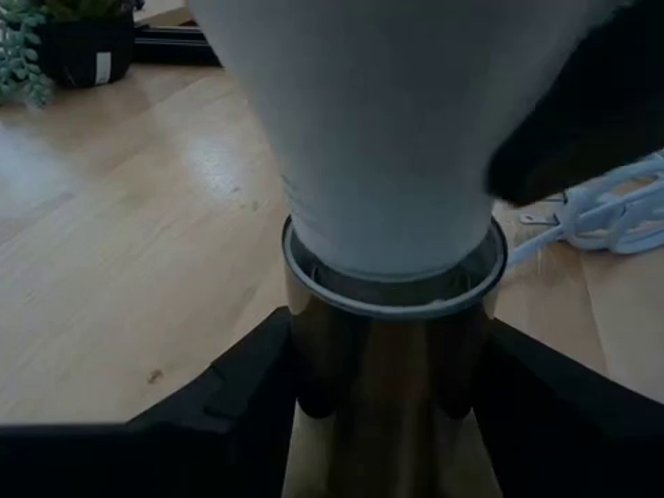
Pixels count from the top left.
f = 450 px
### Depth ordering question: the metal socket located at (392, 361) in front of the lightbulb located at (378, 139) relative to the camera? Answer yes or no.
no

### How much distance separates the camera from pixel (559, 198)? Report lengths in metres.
about 0.222 metres

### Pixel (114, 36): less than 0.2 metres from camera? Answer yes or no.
no

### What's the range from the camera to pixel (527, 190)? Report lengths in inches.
about 2.3 inches

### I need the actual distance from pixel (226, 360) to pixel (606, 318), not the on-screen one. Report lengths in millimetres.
about 150 millimetres

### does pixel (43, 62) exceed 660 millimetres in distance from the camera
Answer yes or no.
no

